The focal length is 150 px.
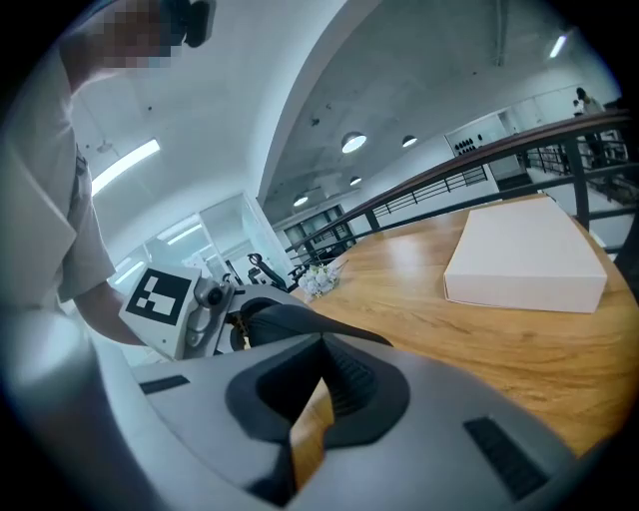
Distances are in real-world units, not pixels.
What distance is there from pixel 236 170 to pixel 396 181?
5.063 meters

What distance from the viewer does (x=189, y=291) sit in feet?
0.376

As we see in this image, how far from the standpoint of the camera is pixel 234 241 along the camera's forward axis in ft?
12.714

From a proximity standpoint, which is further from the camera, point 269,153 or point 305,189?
point 305,189

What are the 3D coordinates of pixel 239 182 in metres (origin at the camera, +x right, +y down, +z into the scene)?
(-1.479, -1.372, 2.301)

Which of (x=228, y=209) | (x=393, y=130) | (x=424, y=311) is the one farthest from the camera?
(x=393, y=130)

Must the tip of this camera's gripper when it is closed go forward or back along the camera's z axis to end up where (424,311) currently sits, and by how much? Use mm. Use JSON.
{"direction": "forward", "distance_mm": 121}

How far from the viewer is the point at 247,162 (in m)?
2.107

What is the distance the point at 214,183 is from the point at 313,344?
3.089m

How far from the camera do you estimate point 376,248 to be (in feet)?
2.253

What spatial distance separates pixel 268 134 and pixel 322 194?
377.9 centimetres

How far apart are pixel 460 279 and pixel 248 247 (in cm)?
456.4

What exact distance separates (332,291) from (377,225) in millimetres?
806

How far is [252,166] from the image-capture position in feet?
6.700

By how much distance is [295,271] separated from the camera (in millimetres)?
2214

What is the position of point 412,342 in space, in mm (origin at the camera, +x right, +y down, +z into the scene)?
(136, 126, 190)

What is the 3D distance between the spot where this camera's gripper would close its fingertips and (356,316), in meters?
0.241

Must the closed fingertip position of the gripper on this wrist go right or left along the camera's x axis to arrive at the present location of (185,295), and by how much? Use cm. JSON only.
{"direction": "left", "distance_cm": 12.2}

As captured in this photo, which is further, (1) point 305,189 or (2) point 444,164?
(1) point 305,189

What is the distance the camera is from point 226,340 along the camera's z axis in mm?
121

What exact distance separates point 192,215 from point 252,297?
2.924 m

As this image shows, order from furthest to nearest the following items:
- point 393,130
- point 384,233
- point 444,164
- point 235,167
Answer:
point 393,130, point 235,167, point 384,233, point 444,164

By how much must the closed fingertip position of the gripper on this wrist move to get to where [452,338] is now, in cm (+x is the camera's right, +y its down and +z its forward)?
(18.7, 5.7, 4.8)

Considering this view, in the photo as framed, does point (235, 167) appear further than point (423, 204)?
No

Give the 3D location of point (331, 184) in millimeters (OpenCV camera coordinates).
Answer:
(339, -2700, 5057)

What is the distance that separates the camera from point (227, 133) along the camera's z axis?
180.2 centimetres

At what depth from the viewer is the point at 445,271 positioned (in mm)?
201
